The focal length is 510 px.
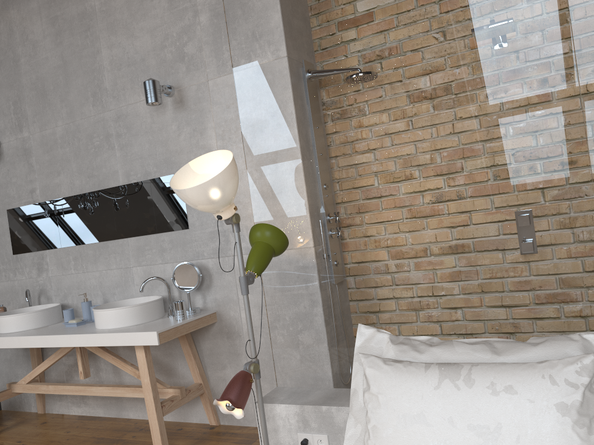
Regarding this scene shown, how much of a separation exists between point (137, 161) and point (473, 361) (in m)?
2.68

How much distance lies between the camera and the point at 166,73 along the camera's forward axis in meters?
3.42

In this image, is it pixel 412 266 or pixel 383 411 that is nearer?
pixel 383 411

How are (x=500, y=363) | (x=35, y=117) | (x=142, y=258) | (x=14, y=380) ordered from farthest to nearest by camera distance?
(x=14, y=380)
(x=35, y=117)
(x=142, y=258)
(x=500, y=363)

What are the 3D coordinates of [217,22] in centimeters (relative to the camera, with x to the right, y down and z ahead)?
(-49, -125, 321)

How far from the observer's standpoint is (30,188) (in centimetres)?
410

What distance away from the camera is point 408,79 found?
208 cm

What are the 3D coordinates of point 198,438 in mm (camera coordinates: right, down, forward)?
(-619, 1356, 3219)

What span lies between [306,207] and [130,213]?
1791mm

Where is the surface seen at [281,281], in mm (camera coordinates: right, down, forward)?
(-75, 278, 2407)

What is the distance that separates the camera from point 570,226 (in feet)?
6.09

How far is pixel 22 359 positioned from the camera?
428 cm

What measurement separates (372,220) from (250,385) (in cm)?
84

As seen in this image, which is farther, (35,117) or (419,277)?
(35,117)

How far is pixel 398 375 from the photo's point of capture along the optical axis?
165 centimetres

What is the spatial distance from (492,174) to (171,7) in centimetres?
244

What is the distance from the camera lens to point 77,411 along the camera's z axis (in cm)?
402

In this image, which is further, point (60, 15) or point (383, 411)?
point (60, 15)

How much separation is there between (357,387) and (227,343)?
1.60 meters

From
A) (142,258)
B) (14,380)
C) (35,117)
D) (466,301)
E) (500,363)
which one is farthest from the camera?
(14,380)

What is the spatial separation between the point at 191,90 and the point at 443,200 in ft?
6.45

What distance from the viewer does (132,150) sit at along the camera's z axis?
11.8 feet

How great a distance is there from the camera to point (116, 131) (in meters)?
3.65
